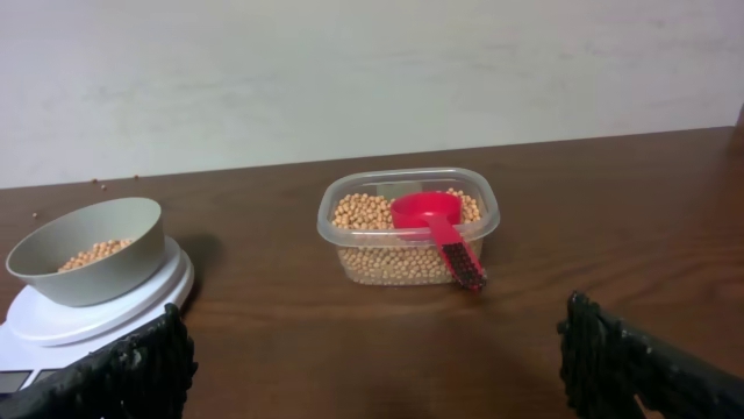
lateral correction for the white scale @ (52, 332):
left
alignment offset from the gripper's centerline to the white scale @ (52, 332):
left 25 cm; down 14 cm
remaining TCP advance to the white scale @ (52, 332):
16 cm
